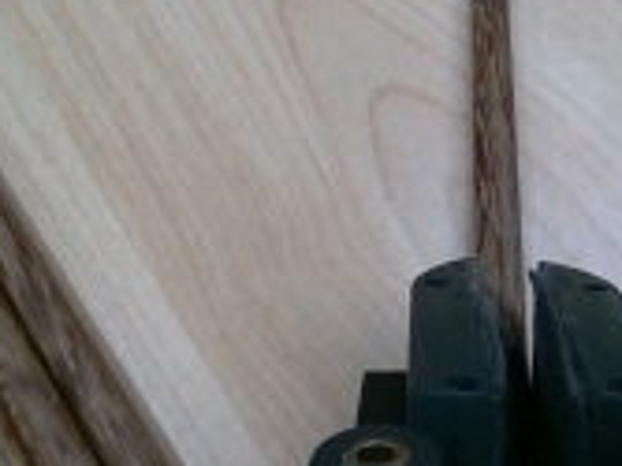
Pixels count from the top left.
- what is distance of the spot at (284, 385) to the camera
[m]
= 0.113
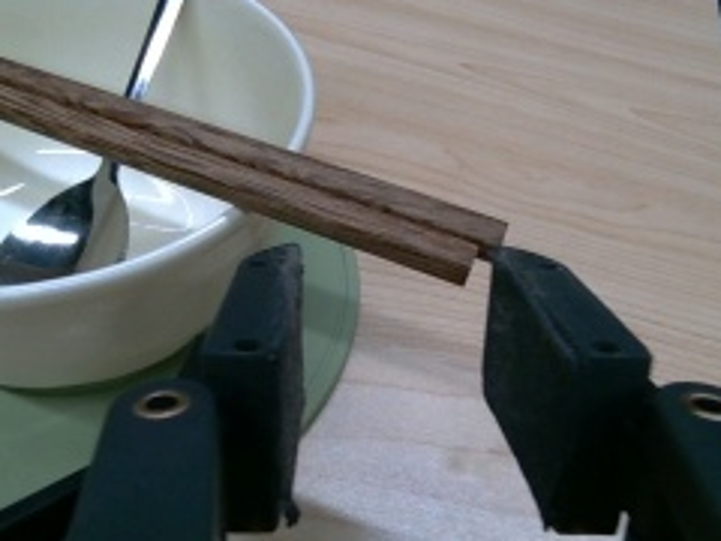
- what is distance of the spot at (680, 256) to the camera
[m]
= 0.227
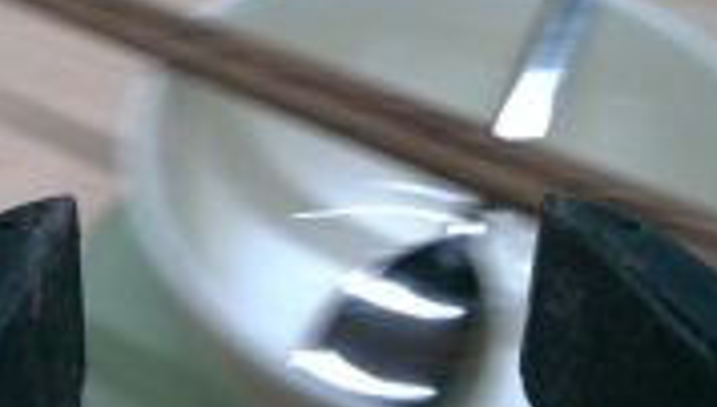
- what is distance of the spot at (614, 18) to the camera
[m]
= 0.195
